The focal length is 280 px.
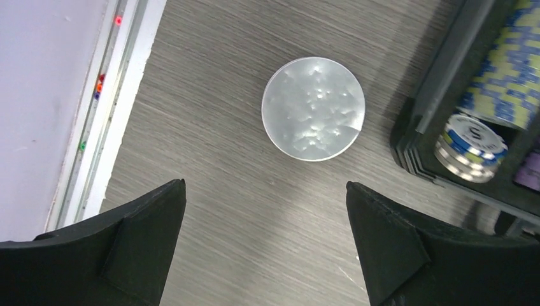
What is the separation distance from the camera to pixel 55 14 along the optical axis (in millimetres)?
220

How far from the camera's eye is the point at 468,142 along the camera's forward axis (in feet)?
0.55

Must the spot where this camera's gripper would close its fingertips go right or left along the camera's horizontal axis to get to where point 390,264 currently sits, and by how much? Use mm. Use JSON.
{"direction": "right", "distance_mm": 45}

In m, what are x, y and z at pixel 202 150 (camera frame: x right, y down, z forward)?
(-0.061, -0.004, 0.249)

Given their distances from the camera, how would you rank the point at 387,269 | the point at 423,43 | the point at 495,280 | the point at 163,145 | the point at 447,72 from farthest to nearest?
1. the point at 163,145
2. the point at 423,43
3. the point at 447,72
4. the point at 387,269
5. the point at 495,280

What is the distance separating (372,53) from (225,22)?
122 mm

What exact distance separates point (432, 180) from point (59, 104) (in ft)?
1.05

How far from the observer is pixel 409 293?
0.08m

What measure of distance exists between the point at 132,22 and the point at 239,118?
4.86 inches

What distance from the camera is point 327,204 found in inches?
9.68

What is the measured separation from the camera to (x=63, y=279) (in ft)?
0.20

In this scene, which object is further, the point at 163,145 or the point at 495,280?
the point at 163,145

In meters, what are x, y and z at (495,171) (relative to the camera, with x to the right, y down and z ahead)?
(0.144, 0.011, 0.174)

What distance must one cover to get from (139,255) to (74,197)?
0.23 m

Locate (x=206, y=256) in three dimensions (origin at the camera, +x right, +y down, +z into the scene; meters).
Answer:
(-0.063, 0.100, 0.271)

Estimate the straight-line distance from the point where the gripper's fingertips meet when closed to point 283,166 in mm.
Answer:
96

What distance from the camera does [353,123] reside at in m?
0.22

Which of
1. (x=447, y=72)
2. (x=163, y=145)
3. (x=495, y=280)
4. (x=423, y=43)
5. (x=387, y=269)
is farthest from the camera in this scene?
(x=163, y=145)

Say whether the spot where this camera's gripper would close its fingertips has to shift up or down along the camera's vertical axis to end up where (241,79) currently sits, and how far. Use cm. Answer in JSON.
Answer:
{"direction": "up", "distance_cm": 8.2}

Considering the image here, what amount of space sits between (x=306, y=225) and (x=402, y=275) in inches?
6.57

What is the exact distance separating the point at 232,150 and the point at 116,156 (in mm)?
114

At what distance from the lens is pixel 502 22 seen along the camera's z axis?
6.21 inches

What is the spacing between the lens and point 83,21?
23.7cm

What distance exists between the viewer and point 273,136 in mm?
227

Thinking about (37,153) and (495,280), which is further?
(37,153)

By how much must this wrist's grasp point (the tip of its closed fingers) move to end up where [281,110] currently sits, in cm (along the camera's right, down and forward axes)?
(1.2, -5.4, 7.4)

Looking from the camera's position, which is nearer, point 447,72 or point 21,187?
point 447,72
